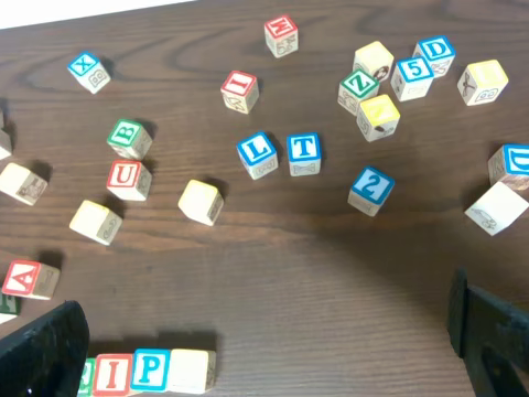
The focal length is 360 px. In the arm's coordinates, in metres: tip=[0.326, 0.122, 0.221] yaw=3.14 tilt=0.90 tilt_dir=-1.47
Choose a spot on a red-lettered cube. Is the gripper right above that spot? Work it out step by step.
Red-lettered cube: at (33, 276)
Spot straight below the gripper: (294, 360)
Error right in the image ≈ -0.232 m
Error up in the image ≈ 0.067 m
Image right, in the arm's axes = (cos(yaw), sin(yaw)) = (cos(3.14), sin(3.14)) = (-1.000, 0.002)
Image up, in the arm's axes = (-sin(yaw), cos(yaw)) = (-0.002, -1.000)
Move = error right × image right + error up × image up = -0.232 × (-1.000, 0.002) + 0.067 × (-0.002, -1.000) = (0.232, -0.067) m
Target = tip + move = (0.326, 0.122) + (0.232, -0.067) = (0.558, 0.055) m
Distance to move = √(0.232² + (-0.067)²) = 0.241 m
Lined up (within 0.02 m)? 0.241 ≥ 0.02, so no
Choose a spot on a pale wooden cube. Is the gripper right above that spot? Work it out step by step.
Pale wooden cube: at (20, 183)
Spot straight below the gripper: (294, 360)
Error right in the image ≈ -0.272 m
Error up in the image ≈ 0.162 m
Image right, in the arm's axes = (cos(yaw), sin(yaw)) = (cos(3.14), sin(3.14)) = (-1.000, 0.002)
Image up, in the arm's axes = (-sin(yaw), cos(yaw)) = (-0.002, -1.000)
Move = error right × image right + error up × image up = -0.272 × (-1.000, 0.002) + 0.162 × (-0.002, -1.000) = (0.272, -0.163) m
Target = tip + move = (0.326, 0.122) + (0.272, -0.163) = (0.598, -0.041) m
Distance to move = √(0.272² + (-0.163)²) = 0.317 m
Lined up (within 0.02 m)? 0.317 ≥ 0.02, so no
